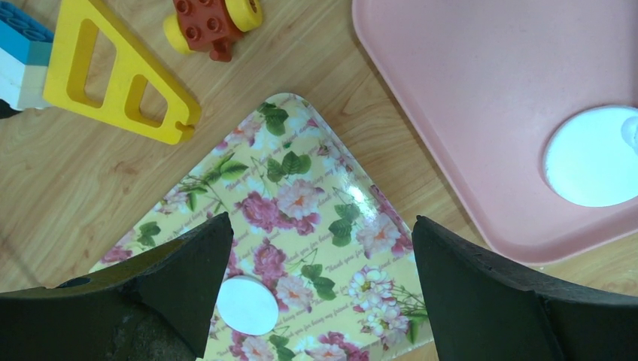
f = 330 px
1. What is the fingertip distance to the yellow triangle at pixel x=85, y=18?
approx. 23.8 cm
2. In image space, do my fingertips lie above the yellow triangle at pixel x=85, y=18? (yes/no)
no
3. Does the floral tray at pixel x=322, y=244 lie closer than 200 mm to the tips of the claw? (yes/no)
yes
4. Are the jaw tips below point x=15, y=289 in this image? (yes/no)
no
